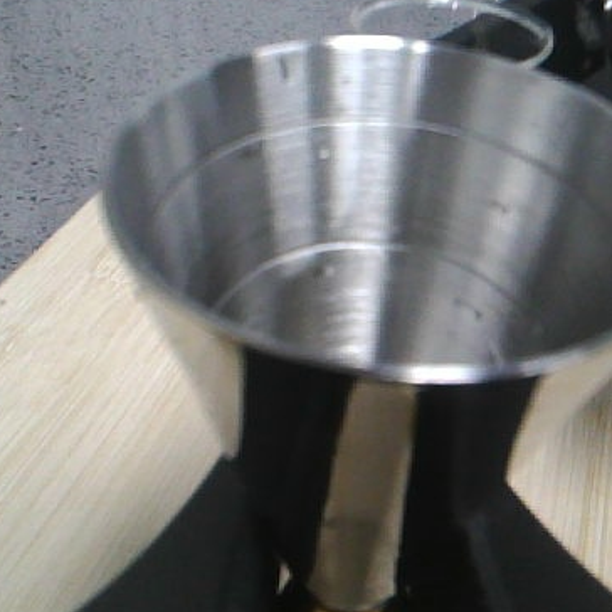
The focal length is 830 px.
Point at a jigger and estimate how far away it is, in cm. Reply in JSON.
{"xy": [399, 246], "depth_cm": 10.5}
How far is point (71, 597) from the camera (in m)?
0.16
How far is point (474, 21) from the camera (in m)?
0.23
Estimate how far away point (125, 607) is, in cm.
6.6
